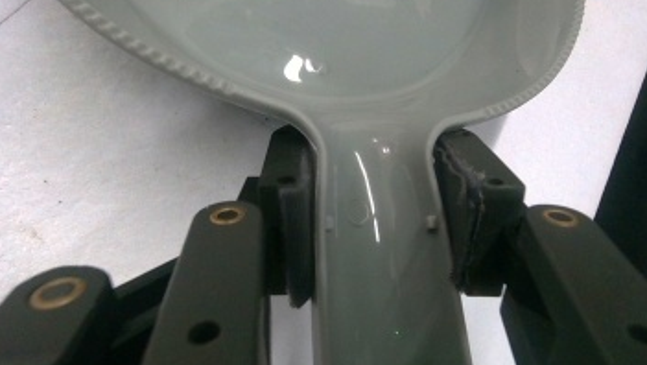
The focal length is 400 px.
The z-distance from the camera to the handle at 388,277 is 8.5 centimeters.
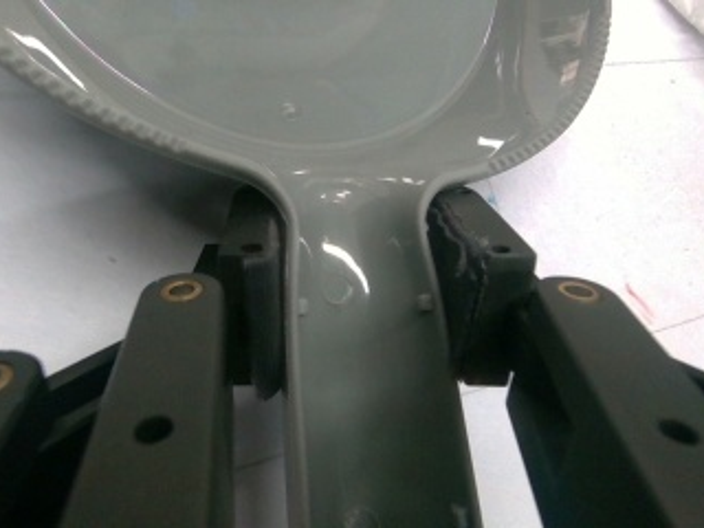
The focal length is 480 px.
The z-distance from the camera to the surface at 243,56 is 11.7 centimeters.
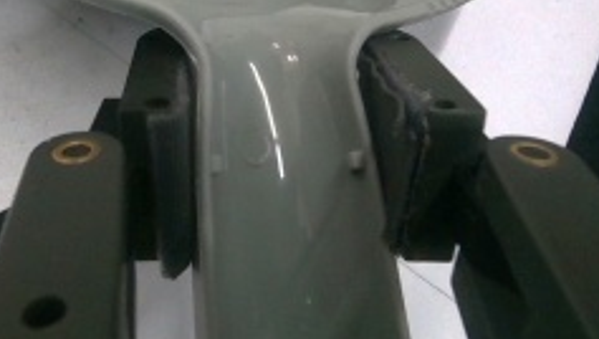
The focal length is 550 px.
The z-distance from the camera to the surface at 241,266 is 8.5 centimeters.
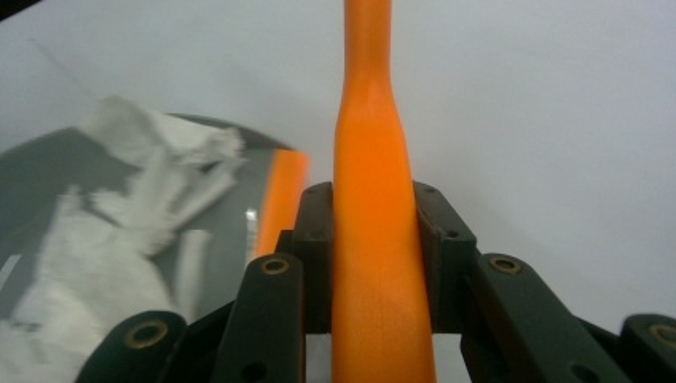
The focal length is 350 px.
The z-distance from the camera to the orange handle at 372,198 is 9.1 centimeters.
